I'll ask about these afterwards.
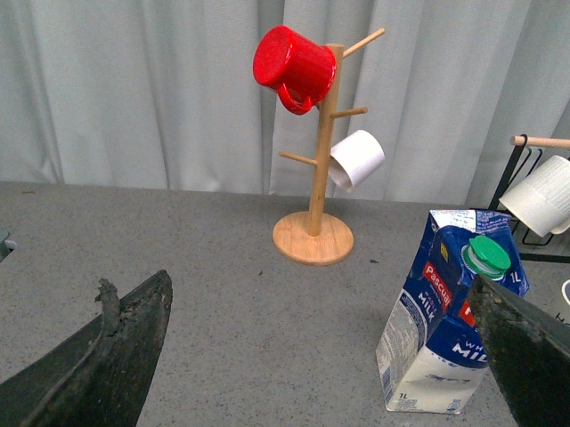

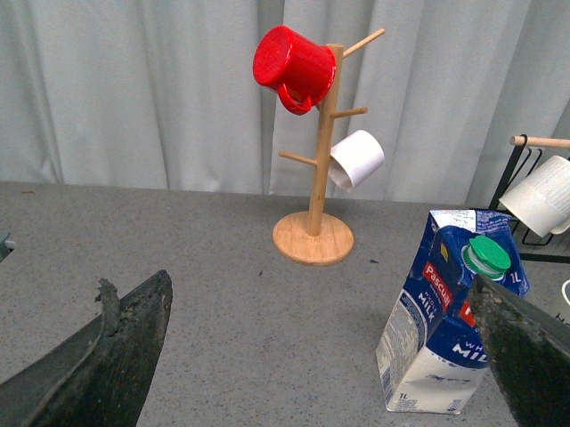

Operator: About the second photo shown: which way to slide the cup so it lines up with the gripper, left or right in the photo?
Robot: Left
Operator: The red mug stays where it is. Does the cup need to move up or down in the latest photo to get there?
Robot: Up
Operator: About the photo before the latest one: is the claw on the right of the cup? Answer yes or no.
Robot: No
